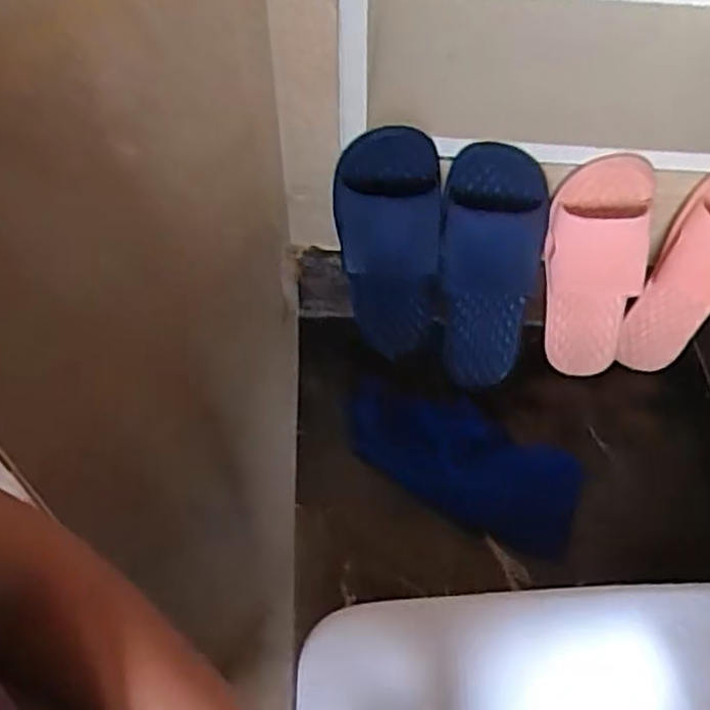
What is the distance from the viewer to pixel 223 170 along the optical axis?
27.54 inches

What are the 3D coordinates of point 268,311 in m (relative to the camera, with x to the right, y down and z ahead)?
(-0.104, -0.053, 0.957)

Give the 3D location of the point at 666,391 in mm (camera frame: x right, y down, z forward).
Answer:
(362, 42, 871)

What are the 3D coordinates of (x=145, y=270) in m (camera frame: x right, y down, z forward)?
(-0.183, -0.074, 0.695)

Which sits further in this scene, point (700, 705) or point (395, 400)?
point (395, 400)

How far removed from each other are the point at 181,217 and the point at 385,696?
17.24 inches

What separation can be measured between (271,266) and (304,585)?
0.35 m

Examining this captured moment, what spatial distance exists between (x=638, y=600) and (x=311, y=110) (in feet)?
1.73

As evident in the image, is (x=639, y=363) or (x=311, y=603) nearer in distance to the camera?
(x=311, y=603)

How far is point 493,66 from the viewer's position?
869mm

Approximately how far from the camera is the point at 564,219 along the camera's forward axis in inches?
30.10

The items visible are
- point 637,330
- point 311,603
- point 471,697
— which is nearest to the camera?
point 471,697

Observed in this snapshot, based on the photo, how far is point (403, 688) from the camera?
617 millimetres

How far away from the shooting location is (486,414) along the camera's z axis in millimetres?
901

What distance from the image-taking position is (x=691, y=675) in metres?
0.63

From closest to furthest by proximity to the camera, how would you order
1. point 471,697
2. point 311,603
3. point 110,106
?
point 110,106
point 471,697
point 311,603

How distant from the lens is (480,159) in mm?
747

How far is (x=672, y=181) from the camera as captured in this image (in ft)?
2.42

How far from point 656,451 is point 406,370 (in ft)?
1.03

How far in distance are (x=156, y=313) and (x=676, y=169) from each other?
1.691 ft

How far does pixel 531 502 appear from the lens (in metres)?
0.87

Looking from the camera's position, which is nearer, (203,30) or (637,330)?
(203,30)

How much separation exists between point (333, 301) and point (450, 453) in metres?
0.23
